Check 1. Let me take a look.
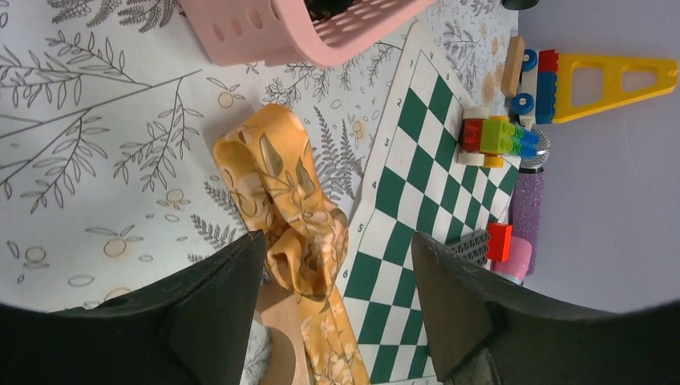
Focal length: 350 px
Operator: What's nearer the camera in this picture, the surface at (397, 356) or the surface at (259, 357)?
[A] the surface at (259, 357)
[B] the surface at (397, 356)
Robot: [A] the surface at (259, 357)
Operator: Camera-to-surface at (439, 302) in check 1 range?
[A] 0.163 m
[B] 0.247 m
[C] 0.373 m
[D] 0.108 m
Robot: [D] 0.108 m
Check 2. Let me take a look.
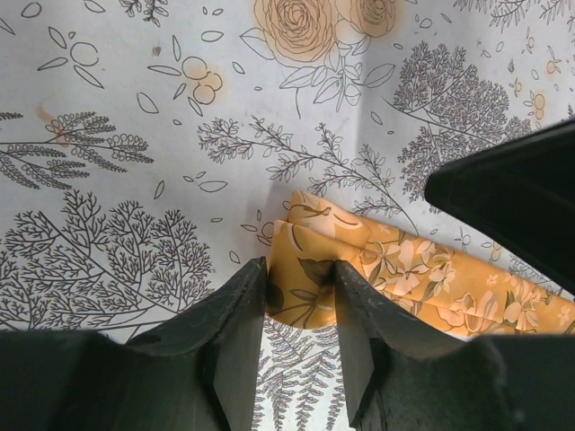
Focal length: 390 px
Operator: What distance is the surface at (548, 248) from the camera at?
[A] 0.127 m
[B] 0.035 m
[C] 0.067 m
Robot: [A] 0.127 m
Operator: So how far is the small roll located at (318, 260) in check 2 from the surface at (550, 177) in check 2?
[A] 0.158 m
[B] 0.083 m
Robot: [B] 0.083 m
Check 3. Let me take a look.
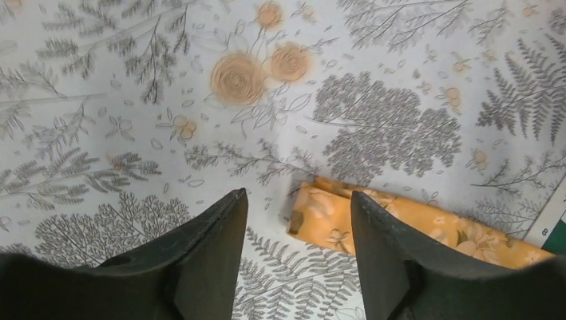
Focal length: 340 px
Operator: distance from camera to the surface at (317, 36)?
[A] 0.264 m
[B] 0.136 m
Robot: [A] 0.264 m
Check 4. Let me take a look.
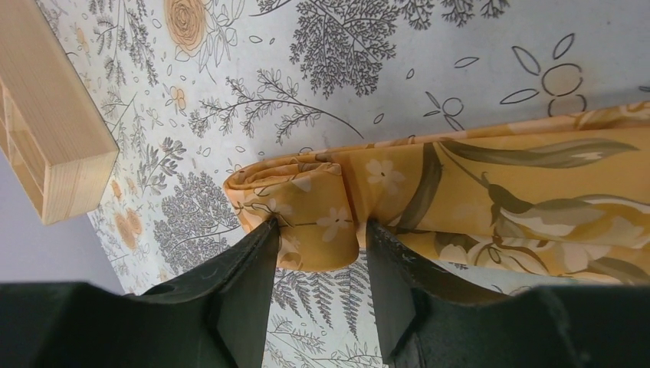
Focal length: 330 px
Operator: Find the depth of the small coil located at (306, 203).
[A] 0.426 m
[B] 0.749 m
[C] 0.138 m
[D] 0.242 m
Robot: [C] 0.138 m
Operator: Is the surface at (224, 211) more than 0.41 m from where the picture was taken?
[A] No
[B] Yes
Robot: [A] No
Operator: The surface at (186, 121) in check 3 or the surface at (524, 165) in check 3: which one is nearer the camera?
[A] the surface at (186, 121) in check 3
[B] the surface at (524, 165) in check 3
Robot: [A] the surface at (186, 121) in check 3
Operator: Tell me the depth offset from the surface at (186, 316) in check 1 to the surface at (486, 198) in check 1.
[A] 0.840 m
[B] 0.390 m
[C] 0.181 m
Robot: [B] 0.390 m
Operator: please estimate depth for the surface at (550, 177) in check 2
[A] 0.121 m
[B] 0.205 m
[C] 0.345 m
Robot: [A] 0.121 m
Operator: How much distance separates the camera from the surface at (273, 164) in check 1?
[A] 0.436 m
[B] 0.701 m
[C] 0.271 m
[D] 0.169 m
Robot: [D] 0.169 m
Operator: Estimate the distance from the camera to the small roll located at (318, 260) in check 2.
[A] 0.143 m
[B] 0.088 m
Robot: [A] 0.143 m
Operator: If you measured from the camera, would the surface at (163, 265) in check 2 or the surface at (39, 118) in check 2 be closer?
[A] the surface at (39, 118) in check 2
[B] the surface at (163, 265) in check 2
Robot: [A] the surface at (39, 118) in check 2
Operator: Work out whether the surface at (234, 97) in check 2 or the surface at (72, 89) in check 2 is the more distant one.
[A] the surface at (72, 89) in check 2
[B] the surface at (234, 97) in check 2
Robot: [B] the surface at (234, 97) in check 2
